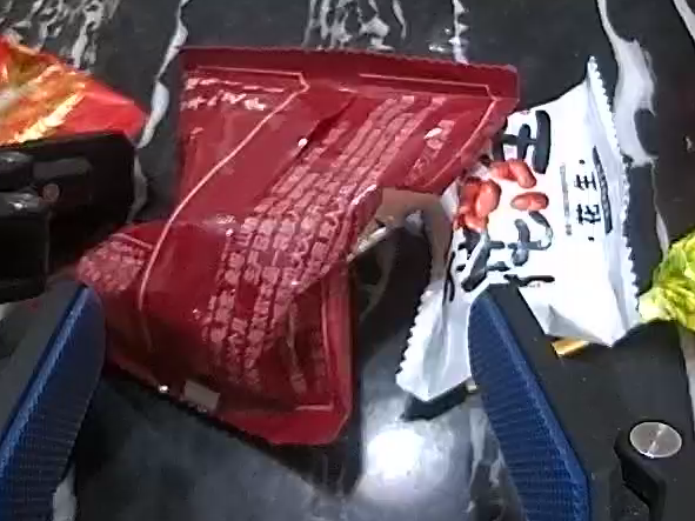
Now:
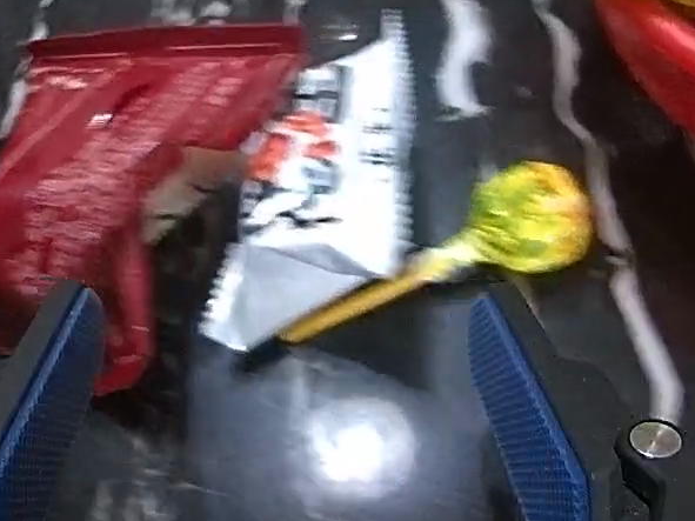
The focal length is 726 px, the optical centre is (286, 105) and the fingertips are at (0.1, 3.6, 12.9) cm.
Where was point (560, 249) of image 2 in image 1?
out of view
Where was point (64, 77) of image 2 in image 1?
[237, 94]
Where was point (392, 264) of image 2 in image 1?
[615, 331]
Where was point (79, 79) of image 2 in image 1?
[256, 99]
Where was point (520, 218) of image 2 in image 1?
out of view
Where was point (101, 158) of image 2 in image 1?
[309, 198]
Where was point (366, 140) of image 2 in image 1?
[572, 194]
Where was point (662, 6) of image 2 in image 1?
out of view
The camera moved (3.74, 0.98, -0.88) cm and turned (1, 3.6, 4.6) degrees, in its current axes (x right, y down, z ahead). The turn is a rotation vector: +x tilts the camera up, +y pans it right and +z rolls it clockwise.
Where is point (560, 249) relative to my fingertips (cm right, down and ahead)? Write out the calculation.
In image 1: out of view, so can't triangulate
Estimated depth ≈ 15.5 cm
Right of the camera ≈ 6.2 cm
Down from the camera ≈ 3.3 cm
Offset = (right, down, depth) − fingertips = (6.2, 3.3, 15.5) − (0.1, 3.6, 12.9) = (6.1, -0.3, 2.6) cm
Is that point where the fingertips would close? no
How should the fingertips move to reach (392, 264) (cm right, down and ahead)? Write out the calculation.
In image 1: (615, 331)
Lens distortion: too large to triangulate
Estimated depth ≈ 13.6 cm
Right of the camera = (x − centre x) × depth / focal length = (392 − 286) × 13.6 / 726 = 2.0 cm
Down from the camera = (y − centre y) × depth / focal length = (264 − 105) × 13.6 / 726 = 3.0 cm
Offset = (right, down, depth) − fingertips = (2.0, 3.0, 13.6) − (0.1, 3.6, 12.9) = (1.9, -0.6, 0.7) cm
Is that point where the fingertips would close? maybe
